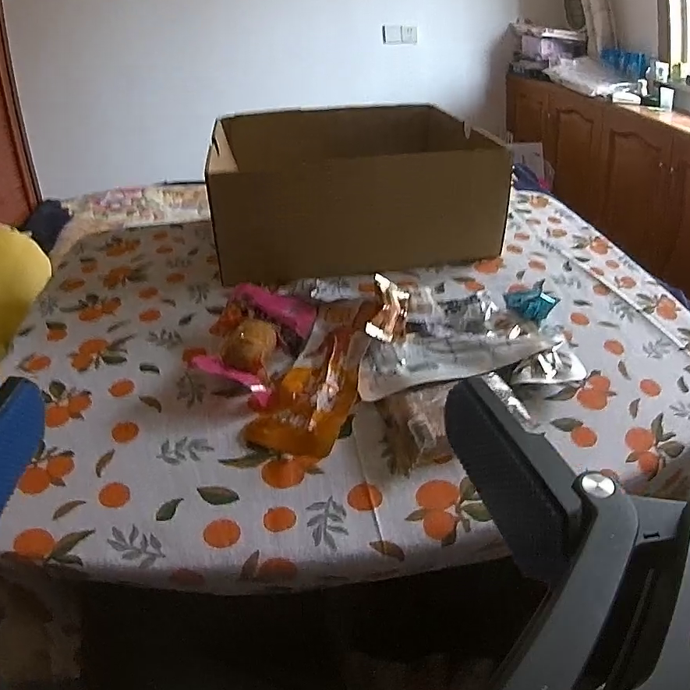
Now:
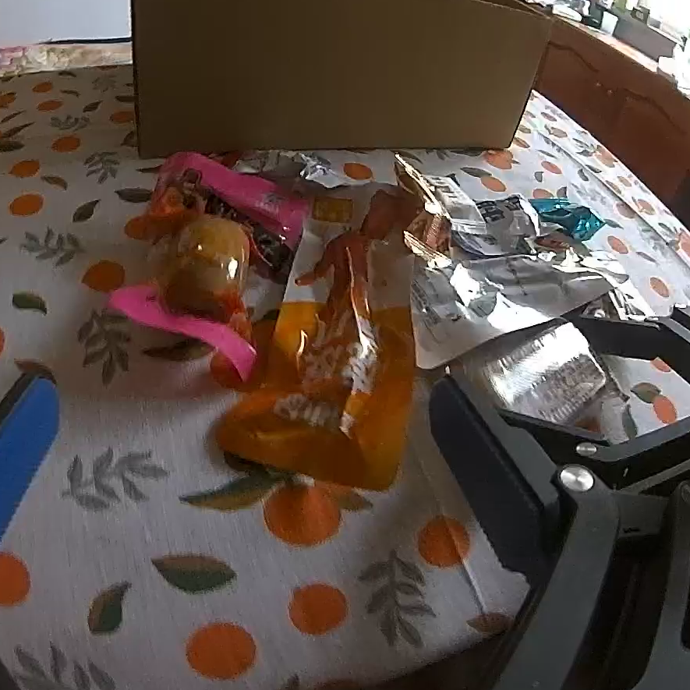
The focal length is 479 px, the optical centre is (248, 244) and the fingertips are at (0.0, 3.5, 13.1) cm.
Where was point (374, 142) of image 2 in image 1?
[387, 266]
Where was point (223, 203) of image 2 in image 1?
[263, 312]
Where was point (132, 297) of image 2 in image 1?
[203, 360]
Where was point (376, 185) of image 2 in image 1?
[364, 297]
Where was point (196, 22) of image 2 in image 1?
[249, 203]
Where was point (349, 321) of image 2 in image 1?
[324, 374]
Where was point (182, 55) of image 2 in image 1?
[243, 223]
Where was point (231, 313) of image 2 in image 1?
[257, 369]
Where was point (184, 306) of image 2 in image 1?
[231, 365]
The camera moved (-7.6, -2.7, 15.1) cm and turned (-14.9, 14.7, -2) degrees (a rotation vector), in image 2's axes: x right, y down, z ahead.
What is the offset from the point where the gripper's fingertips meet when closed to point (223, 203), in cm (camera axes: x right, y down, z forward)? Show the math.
In image 1: (263, 312)
Lens distortion: small
Without the rotation = (263, 312) rotated by (14.9, -14.7, 2) degrees = (137, 184)
Disparity in x = 137 - 223 = -86 px
Pixels from centre = 137 - 248 = -111 px
Depth = (focal length * move right - pixels from centre * move ahead) / disparity = (479 * (-7.6) - (-111) * 15.1) / (-86) = (-3640.4 - (-1676.1)) / (-86) = -1964.3 / (-86) = 22.8 cm
Right of the camera = (x - centre x) * depth / focal length = (223 - 248) * 22.8 / 479 = -1.2 cm
Down from the camera = (y - centre y) * depth / focal length = (203 - 244) * 22.8 / 479 = -2.0 cm
Offset = (right, down, depth) - fingertips = (-1.2, -2.0, 22.8) - (0.0, 3.5, 13.1) = (-1.2, -5.5, 9.7) cm
Between the fingers? no
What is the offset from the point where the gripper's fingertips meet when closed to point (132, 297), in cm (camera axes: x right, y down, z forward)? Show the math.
In image 1: (203, 360)
Lens distortion: small
Without the rotation = (203, 360) rotated by (14.9, -14.7, 2) degrees = (74, 232)
Disparity in y = 232 - 297 = -65 px
Pixels from centre = 232 - 244 = -12 px
Depth = (focal length * move down - pixels from centre * move ahead) / disparity = (479 * (-2.7) - (-12) * 15.1) / (-65) = (-1293.3 - (-181.2)) / (-65) = -1112.1 / (-65) = 17.1 cm
Right of the camera = (x - centre x) * depth / focal length = (132 - 248) * 17.1 / 479 = -4.1 cm
Down from the camera = (y - centre y) * depth / focal length = (297 - 244) * 17.1 / 479 = 1.9 cm
Offset = (right, down, depth) - fingertips = (-4.1, 1.9, 17.1) - (0.0, 3.5, 13.1) = (-4.1, -1.6, 4.0) cm
Between the fingers? no
